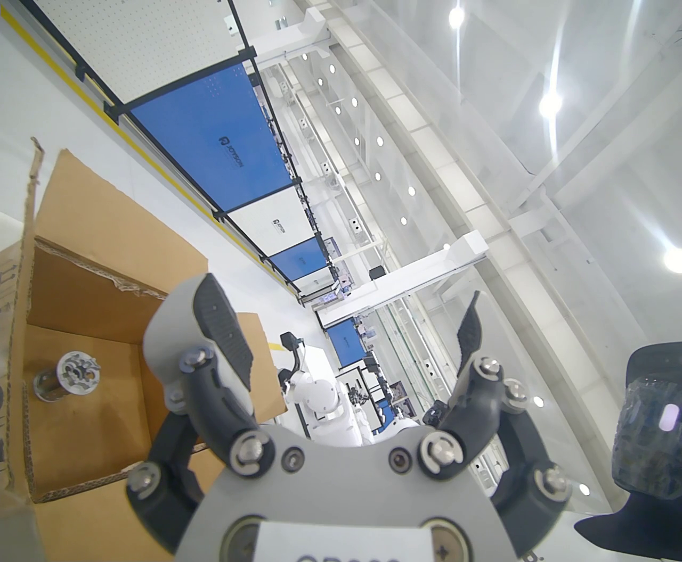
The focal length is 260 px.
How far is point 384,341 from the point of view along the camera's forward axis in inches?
291.00

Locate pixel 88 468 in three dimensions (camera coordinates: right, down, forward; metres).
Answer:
(-0.348, 0.250, 0.306)

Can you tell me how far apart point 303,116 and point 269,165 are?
584.9cm

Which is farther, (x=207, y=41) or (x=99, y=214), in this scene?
(x=207, y=41)

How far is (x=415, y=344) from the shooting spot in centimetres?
723.2

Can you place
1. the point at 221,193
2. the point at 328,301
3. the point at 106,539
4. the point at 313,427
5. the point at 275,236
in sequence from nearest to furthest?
1. the point at 106,539
2. the point at 313,427
3. the point at 221,193
4. the point at 275,236
5. the point at 328,301

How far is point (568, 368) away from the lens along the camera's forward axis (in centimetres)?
428.8

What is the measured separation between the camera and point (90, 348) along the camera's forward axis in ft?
1.27

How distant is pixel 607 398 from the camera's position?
4.08 meters

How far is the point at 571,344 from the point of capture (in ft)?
14.38

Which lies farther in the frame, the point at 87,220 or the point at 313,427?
the point at 313,427

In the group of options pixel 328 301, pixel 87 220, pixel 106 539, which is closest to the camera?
pixel 106 539

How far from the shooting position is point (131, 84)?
166.8 centimetres

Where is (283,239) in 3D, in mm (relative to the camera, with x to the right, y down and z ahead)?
(-1037, -671, 4119)

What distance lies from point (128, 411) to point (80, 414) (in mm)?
80

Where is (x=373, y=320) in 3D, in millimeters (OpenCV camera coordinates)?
(770, 1175, 7562)

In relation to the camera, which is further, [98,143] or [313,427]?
[98,143]

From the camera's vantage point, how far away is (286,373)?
653mm

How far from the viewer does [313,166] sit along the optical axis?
7.21 meters

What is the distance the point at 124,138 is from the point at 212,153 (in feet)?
2.31

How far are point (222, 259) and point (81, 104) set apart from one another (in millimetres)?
1623

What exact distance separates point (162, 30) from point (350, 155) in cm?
667.5

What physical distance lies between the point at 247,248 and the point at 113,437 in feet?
12.10
